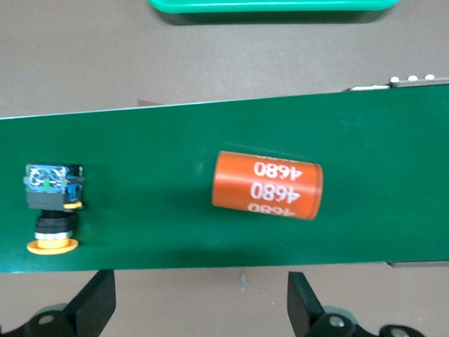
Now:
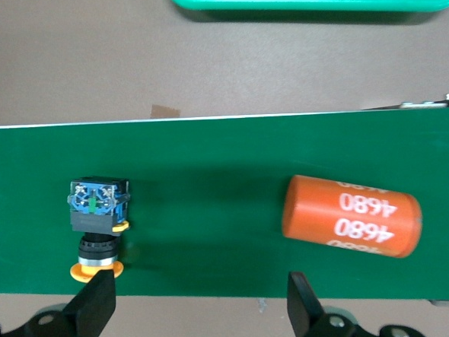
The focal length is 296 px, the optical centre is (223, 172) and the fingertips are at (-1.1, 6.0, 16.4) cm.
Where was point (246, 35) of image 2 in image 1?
[220, 35]
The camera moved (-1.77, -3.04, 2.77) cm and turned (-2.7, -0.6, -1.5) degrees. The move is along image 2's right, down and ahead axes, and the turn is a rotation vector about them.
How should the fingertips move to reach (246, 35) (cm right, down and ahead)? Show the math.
Same point in image 1: (220, 35)
Lens distortion: small
With the camera's turn undone = (220, 35) rotated by (2.7, 0.6, 1.5) degrees = (227, 18)
Shift in x = 227 − 246 = -19 px
Pixels from centre = 227 − 223 = 4 px
Depth = (focal length × move right − pixels from centre × move ahead) / shift = (296 × (-1.77) − 4 × 2.77) / (-19) = (-523.92 − 11.08) / (-19) = -535 / (-19) = 28.2 cm
Right of the camera = (x − centre x) × depth / focal length = (246 − 223) × 28.2 / 296 = 2.2 cm
Down from the camera = (y − centre y) × depth / focal length = (35 − 172) × 28.2 / 296 = -13.1 cm
From the fingertips = (right, down, depth) − fingertips = (2.2, -13.1, 28.2) − (-1.1, 6.0, 16.4) = (3.3, -19.1, 11.8) cm
Between the fingers? no
